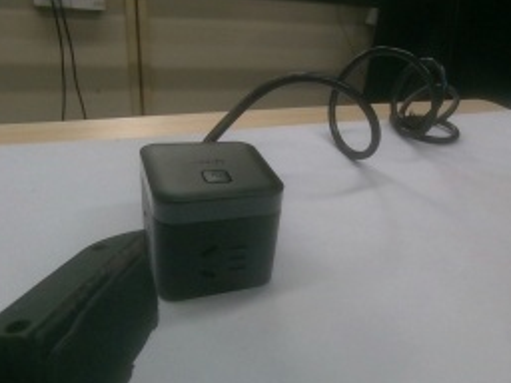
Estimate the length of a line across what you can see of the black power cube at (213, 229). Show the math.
Real span ≈ 7.6 cm
Endpoints: (210, 144), (216, 291)
Span in pixels = √((216 − 210)² + (291 − 144)²) = 147 px
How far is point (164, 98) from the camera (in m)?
1.44
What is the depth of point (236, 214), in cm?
19.5
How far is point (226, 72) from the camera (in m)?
1.50
